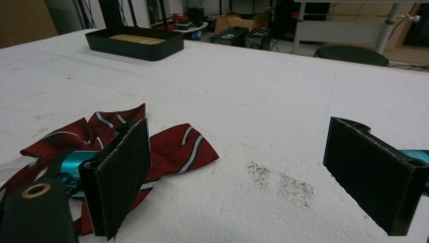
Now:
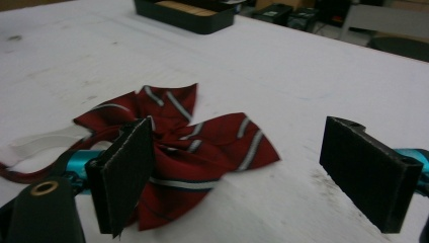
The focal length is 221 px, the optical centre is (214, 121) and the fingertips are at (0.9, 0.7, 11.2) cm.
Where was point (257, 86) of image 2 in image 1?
[202, 99]
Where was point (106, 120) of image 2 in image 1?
[54, 147]
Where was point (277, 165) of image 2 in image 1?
[217, 163]
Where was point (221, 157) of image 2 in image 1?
[164, 162]
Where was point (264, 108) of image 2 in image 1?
[207, 117]
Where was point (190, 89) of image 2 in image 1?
[139, 110]
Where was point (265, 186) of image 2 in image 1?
[206, 182]
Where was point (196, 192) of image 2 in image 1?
[142, 192]
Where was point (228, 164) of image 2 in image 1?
[170, 167]
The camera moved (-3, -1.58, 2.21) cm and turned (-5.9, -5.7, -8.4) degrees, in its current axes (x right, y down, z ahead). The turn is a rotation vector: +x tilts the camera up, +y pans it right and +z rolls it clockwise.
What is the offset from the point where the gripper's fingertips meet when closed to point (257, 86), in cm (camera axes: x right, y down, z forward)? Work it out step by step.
Match in image 1: (202, 99)
Lens distortion: small
With the camera's turn undone = (202, 99) rotated by (5.9, 5.7, 8.4) degrees = (229, 76)
Disparity in x = 229 - 257 = -28 px
Pixels from centre = 229 - 214 = 15 px
Depth = (focal length * move right - pixels from centre * move ahead) / disparity = (221 * (-3) - 15 * 2.21) / (-28) = (-663 - 33.15) / (-28) = -696.15 / (-28) = 24.9 cm
Right of the camera = (x - centre x) * depth / focal length = (257 - 214) * 24.9 / 221 = 4.8 cm
Down from the camera = (y - centre y) * depth / focal length = (86 - 121) * 24.9 / 221 = -3.9 cm
From the fingertips = (right, down, depth) - fingertips = (4.8, -3.9, 24.9) - (0.9, 0.7, 11.2) = (3.9, -4.6, 13.7) cm
Between the fingers? no
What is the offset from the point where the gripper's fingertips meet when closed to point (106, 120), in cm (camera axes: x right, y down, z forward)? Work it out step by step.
Match in image 1: (54, 147)
Lens distortion: small, but the point shifts too little to triangulate reliably
Depth by eye ~ 17.5 cm
Right of the camera = (x - centre x) * depth / focal length = (106 - 214) * 17.5 / 221 = -8.6 cm
Down from the camera = (y - centre y) * depth / focal length = (120 - 121) * 17.5 / 221 = -0.1 cm
From the fingertips = (right, down, depth) - fingertips = (-8.6, -0.1, 17.5) - (0.9, 0.7, 11.2) = (-9.5, -0.8, 6.3) cm
Between the fingers? no
